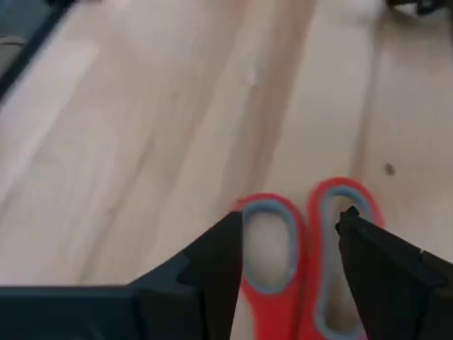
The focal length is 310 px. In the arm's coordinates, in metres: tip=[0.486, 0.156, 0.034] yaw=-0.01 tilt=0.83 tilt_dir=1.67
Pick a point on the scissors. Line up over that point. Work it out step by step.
Scissors: at (289, 305)
Where the gripper would land: (291, 245)
Error right in the picture ≈ -0.002 m
Error up in the picture ≈ -0.024 m
Picture right, in the arm's axes = (cos(yaw), sin(yaw)) = (cos(-0.01), sin(-0.01)) = (1.000, -0.010)
Picture up, in the arm's axes = (-sin(yaw), cos(yaw)) = (0.010, 1.000)
Move = error right × picture right + error up × picture up = -0.002 × (1.000, -0.010) + (-0.024) × (0.010, 1.000) = (-0.002, -0.024) m
Goal = tip + move = (0.486, 0.156) + (-0.002, -0.024) = (0.484, 0.132) m
Distance to move = √((-0.002)² + (-0.024)²) = 0.024 m
Already lined up (within 0.02 m)? 0.024 ≥ 0.02, so no
